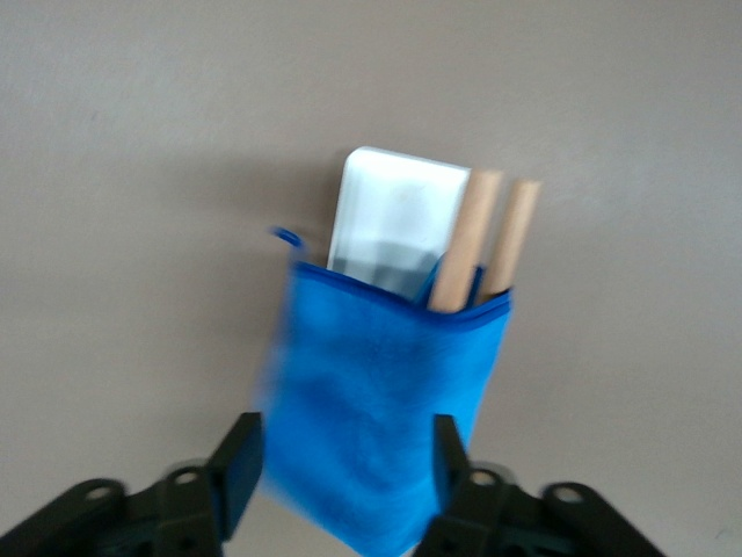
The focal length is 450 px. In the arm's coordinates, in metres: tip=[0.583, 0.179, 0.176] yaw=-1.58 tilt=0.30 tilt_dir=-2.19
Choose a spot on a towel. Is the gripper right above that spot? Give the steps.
Towel: at (383, 396)
Spot straight below the gripper: (319, 371)
Error right in the image ≈ 0.027 m
Error up in the image ≈ -0.007 m
Image right, in the arm's axes = (cos(yaw), sin(yaw)) = (cos(-1.58), sin(-1.58)) = (-0.009, -1.000)
Image up, in the arm's axes = (-sin(yaw), cos(yaw)) = (1.000, -0.009)
Move = error right * image right + error up * image up = 0.027 * (-0.009, -1.000) + (-0.007) * (1.000, -0.009) = (-0.007, -0.027) m
New position = tip + move = (0.583, 0.179) + (-0.007, -0.027) = (0.576, 0.152) m
Distance to move = sqrt((-0.007)^2 + (-0.027)^2) = 0.028 m
Lined up (within 0.02 m)? 0.028 >= 0.02, so no
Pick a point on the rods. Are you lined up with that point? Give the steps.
Rods: at (470, 233)
Spot straight below the gripper: (319, 371)
Error right in the image ≈ 0.069 m
Error up in the image ≈ 0.070 m
Image right, in the arm's axes = (cos(yaw), sin(yaw)) = (cos(-1.58), sin(-1.58)) = (-0.009, -1.000)
Image up, in the arm's axes = (-sin(yaw), cos(yaw)) = (1.000, -0.009)
Move = error right * image right + error up * image up = 0.069 * (-0.009, -1.000) + 0.070 * (1.000, -0.009) = (0.069, -0.070) m
New position = tip + move = (0.583, 0.179) + (0.069, -0.070) = (0.652, 0.109) m
Distance to move = sqrt(0.069^2 + (-0.070)^2) = 0.098 m
Lined up (within 0.02 m)? 0.098 >= 0.02, so no
